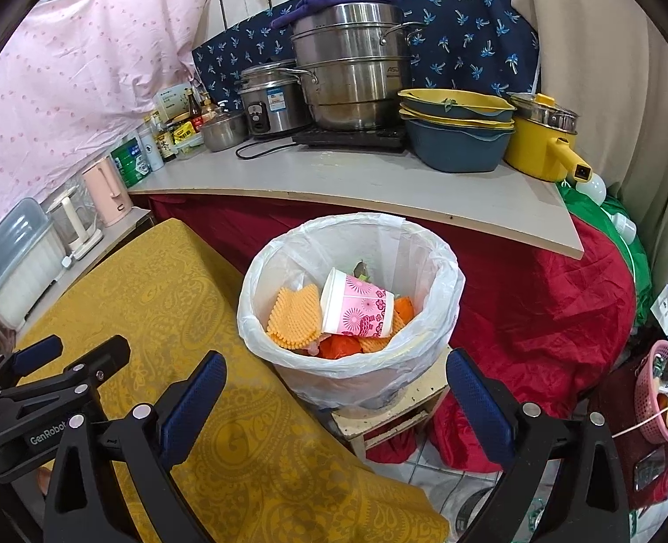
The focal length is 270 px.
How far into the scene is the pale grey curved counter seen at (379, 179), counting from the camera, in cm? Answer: 46 centimeters.
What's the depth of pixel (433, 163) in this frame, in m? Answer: 0.47 meters.
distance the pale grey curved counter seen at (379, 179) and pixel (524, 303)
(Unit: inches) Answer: 16 inches.
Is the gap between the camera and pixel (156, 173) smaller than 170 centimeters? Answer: Yes.
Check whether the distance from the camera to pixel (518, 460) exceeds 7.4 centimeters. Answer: No.
